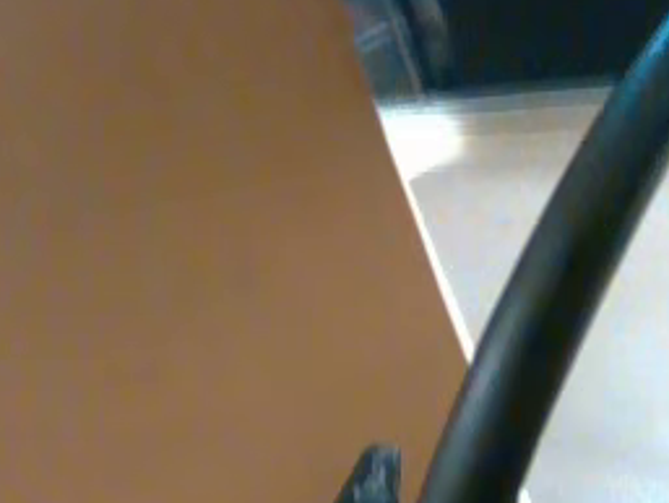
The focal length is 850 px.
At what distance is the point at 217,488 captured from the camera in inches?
21.13

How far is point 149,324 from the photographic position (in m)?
0.50

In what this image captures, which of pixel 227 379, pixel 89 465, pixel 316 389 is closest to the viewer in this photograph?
pixel 89 465

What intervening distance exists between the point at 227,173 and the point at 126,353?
0.12 metres

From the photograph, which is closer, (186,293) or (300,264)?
(186,293)

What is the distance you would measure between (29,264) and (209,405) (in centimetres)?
13.9

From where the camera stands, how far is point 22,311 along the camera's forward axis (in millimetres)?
454

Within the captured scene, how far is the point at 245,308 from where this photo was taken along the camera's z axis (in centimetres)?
54.1

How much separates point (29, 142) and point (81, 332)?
0.10 m

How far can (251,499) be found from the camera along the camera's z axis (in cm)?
55.3

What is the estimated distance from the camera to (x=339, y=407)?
23.49 inches

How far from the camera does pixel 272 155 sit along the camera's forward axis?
21.42 inches

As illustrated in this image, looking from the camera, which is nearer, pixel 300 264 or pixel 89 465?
pixel 89 465

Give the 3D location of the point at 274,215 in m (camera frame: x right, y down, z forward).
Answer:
(-0.037, -0.024, 0.549)

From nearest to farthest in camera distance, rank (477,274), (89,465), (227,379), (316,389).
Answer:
(89,465)
(227,379)
(316,389)
(477,274)

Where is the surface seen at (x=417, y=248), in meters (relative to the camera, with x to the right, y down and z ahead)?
(0.064, -0.002, 0.639)

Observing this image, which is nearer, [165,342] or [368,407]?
[165,342]

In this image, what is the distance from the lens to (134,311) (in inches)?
19.37

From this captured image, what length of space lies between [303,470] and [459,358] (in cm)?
16.5

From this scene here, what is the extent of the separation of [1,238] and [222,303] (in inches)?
5.33

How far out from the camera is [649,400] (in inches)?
22.19

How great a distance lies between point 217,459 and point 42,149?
0.696 ft

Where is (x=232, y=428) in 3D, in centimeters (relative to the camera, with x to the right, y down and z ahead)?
(-6.1, 10.8, 54.0)
